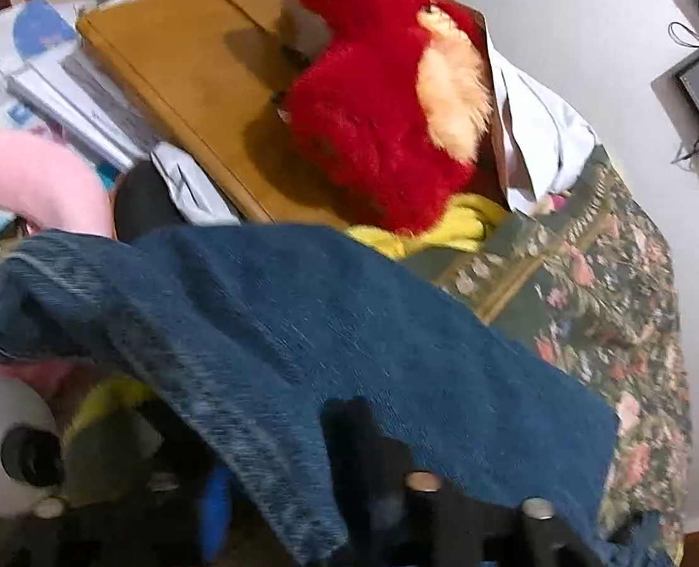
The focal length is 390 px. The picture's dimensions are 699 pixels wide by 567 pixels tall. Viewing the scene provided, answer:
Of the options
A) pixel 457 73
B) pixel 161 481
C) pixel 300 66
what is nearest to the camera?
pixel 161 481

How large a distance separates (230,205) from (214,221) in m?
0.02

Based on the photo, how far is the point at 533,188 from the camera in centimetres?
36.3

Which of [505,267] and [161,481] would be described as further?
[505,267]

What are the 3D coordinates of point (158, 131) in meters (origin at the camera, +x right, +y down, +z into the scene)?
(-0.138, -0.118, 0.248)

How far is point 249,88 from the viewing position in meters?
0.29

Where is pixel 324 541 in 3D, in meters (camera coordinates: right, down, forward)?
(-0.004, 0.056, 0.071)

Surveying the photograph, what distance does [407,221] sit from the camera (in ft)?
0.94

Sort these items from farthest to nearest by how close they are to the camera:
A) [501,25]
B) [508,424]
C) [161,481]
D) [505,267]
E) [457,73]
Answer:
[501,25] > [457,73] > [505,267] > [508,424] > [161,481]

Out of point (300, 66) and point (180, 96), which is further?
point (300, 66)

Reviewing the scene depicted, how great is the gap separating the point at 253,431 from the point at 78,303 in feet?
0.17

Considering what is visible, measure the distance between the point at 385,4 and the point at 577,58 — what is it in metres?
1.25

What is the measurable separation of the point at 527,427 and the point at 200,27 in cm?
39.0

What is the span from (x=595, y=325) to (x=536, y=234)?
0.331 ft

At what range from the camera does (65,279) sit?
0.254 ft

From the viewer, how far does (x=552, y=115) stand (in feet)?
1.66

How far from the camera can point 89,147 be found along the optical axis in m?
0.26

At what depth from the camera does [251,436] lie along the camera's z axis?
77mm

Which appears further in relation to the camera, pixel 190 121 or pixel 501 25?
pixel 501 25

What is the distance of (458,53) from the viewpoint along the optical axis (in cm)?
28.7

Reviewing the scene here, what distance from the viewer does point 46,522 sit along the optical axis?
0.04 meters

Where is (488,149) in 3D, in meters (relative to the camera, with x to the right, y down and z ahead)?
(0.132, -0.125, 0.330)

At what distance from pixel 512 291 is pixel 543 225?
15.8 centimetres
